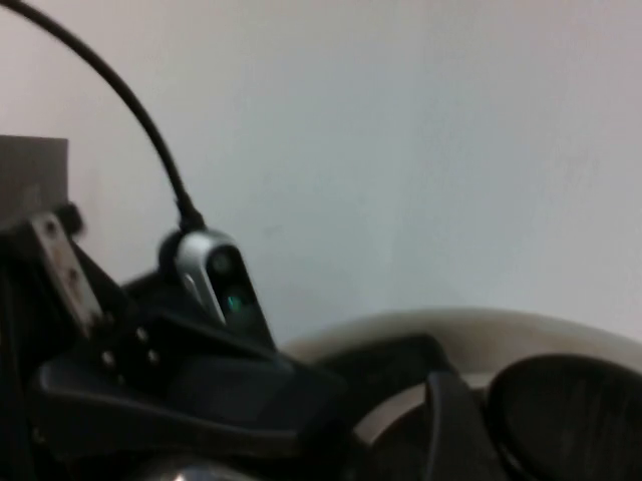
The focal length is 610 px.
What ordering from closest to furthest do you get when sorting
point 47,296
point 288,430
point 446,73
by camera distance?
point 288,430 → point 47,296 → point 446,73

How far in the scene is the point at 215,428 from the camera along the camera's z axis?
0.412ft

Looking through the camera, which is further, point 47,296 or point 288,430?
point 47,296

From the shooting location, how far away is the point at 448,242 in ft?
1.925

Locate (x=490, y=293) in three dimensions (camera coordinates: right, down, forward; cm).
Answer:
(16.6, 3.9, 59.3)

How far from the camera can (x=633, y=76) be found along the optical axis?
0.518 meters

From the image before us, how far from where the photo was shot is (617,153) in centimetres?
53.9

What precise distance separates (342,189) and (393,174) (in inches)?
2.01

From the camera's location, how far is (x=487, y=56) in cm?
53.3

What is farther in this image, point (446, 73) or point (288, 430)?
point (446, 73)

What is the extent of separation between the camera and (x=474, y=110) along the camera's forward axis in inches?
21.67

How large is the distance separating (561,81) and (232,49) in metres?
0.296

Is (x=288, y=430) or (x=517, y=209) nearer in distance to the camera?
(x=288, y=430)

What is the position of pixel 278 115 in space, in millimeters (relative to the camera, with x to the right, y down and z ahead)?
(-39, -132, 580)

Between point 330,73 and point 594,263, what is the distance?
0.302 meters

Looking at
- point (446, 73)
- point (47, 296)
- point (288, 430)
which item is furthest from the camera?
point (446, 73)

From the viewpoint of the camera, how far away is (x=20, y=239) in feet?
0.543

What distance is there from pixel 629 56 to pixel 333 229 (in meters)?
0.297

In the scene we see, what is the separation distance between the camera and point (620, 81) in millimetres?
522

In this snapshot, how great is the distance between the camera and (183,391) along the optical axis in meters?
0.140

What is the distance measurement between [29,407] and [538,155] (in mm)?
507

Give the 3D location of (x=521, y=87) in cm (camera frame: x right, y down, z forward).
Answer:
(17.7, -14.5, 53.7)

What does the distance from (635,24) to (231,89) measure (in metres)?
0.355
